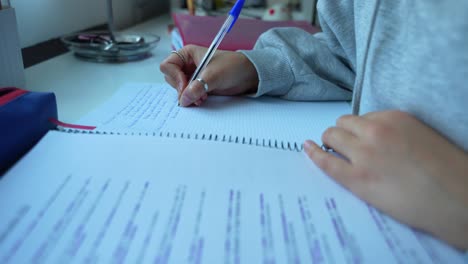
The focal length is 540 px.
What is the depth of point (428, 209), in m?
0.380
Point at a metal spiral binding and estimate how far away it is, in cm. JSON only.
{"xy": [198, 136], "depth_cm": 47.7}
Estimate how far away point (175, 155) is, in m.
0.432
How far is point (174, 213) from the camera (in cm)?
37.7
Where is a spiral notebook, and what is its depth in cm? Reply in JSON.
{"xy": [214, 117], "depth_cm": 53.7}
